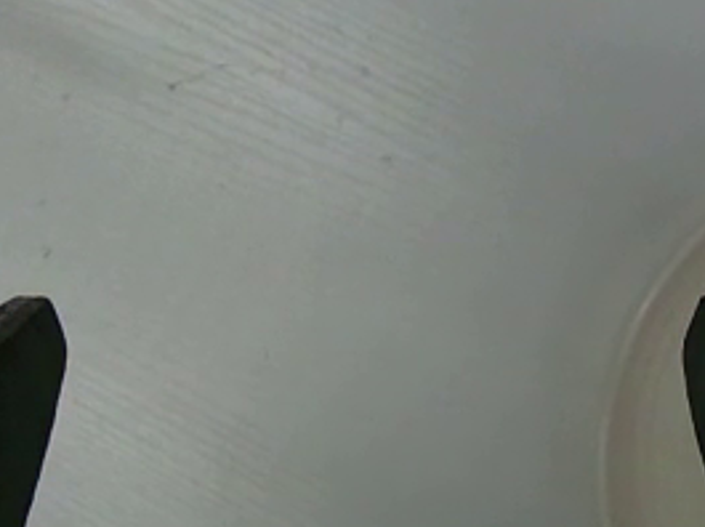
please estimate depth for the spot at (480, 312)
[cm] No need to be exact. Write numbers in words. Thirty-four centimetres
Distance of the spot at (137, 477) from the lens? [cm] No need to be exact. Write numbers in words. Thirty-five centimetres
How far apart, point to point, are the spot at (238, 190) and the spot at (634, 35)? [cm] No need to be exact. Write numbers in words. Fourteen centimetres
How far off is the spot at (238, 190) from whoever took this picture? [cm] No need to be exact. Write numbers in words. Thirty-four centimetres
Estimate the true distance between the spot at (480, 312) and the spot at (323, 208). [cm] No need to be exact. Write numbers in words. Six centimetres
